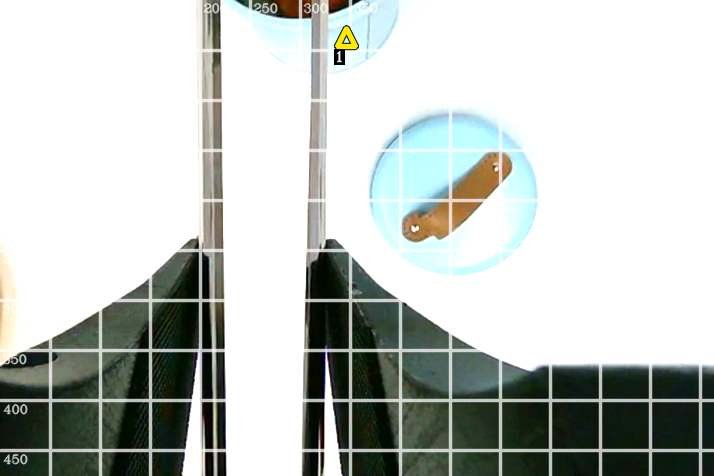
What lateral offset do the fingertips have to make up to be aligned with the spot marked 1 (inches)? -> right: 1.6in
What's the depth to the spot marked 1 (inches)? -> 11.4in
